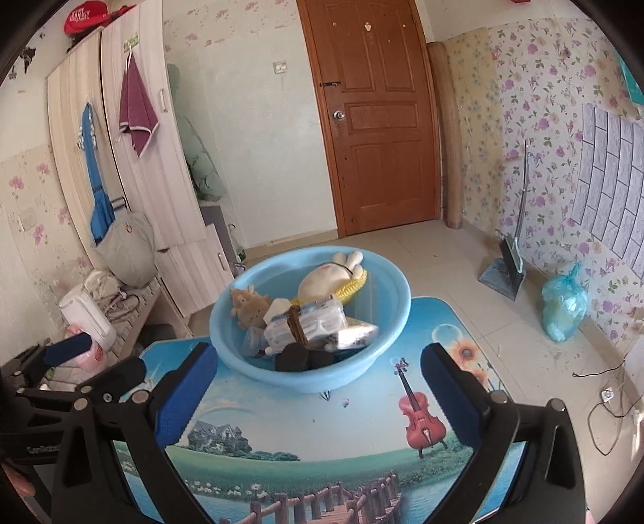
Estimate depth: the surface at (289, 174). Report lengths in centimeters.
about 153.6 centimeters
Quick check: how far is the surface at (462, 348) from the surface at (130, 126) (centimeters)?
about 111.2 centimeters
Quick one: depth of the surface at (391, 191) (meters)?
about 1.693 meters
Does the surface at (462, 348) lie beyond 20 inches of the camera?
no
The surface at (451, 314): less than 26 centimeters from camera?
no
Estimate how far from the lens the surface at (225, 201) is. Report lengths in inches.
about 61.0 inches
